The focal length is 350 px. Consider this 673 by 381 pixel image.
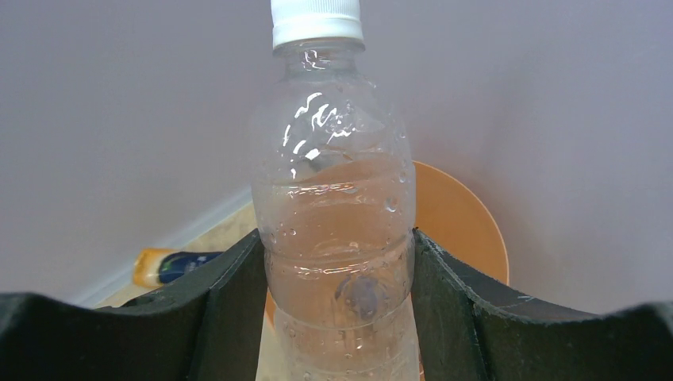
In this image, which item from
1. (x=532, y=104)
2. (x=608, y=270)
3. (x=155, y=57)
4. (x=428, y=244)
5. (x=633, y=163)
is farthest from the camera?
(x=155, y=57)

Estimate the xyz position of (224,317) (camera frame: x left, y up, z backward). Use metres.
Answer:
(0.031, -0.032, -0.089)

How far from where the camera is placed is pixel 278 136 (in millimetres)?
113

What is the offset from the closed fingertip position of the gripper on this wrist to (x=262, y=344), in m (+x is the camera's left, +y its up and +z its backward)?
(0.121, -0.199, -0.372)

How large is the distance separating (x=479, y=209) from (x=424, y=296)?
0.812ft

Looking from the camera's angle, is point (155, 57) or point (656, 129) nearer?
point (656, 129)

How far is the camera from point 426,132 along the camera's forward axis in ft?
1.260

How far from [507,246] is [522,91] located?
18.6 cm

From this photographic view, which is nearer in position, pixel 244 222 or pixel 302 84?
pixel 302 84

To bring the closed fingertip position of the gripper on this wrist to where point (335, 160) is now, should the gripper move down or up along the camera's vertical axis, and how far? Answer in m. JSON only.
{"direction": "up", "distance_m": 0.037}

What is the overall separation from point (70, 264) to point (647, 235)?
2.380 feet

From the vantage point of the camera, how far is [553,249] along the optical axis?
1.072 feet

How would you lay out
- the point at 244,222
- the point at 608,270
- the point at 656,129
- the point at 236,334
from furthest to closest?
the point at 244,222
the point at 608,270
the point at 656,129
the point at 236,334

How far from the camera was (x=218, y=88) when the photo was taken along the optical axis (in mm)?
533

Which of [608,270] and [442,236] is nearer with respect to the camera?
[608,270]

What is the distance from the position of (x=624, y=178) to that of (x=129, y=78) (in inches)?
21.07

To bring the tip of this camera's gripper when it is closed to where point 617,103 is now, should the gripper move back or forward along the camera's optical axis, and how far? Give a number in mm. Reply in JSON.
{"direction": "forward", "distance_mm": 63}

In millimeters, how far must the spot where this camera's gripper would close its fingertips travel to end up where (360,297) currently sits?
31

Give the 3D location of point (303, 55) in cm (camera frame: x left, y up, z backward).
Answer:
(1.3, 4.6, -11.3)

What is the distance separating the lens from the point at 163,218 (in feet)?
2.001

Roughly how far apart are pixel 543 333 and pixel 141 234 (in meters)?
0.673

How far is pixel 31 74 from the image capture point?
1.250ft

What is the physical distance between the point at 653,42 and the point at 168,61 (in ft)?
1.639

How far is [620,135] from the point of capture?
220 mm

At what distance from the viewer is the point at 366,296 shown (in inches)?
4.73

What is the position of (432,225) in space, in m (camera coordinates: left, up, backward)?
(-0.109, -0.037, -0.423)

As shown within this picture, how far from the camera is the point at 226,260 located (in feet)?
0.346
